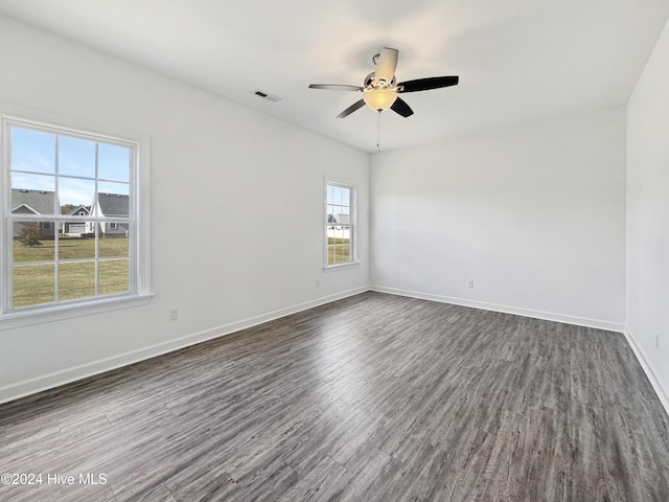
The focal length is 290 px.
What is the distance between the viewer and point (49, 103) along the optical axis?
2426mm

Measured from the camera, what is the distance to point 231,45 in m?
2.61

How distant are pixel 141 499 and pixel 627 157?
577 centimetres

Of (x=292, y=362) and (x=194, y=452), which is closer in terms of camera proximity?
(x=194, y=452)

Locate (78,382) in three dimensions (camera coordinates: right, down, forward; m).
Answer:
(-2.26, 1.16, 2.55)

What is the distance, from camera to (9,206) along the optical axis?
2301 millimetres

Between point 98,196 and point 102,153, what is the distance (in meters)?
0.42

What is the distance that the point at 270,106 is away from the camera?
3.88m

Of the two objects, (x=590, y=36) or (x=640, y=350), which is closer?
(x=590, y=36)

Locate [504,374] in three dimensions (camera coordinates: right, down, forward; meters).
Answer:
(1.61, 1.17, 2.73)

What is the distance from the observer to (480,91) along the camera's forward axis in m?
3.42

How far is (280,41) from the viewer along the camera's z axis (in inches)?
100

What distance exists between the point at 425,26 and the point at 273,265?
10.8ft

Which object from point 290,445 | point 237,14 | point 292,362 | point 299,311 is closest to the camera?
point 290,445

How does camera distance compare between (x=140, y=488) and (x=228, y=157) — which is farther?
(x=228, y=157)

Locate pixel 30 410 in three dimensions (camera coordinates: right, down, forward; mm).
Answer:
(-2276, 1195, 2166)

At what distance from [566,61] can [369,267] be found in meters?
4.47

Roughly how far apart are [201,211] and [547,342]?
4.47 metres

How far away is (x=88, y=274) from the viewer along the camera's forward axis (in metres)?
2.74

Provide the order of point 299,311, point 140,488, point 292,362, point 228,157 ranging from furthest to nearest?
point 299,311
point 228,157
point 292,362
point 140,488

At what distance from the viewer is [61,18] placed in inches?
89.1

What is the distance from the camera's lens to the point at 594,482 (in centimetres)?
157

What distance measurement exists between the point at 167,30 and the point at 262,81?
1008 millimetres
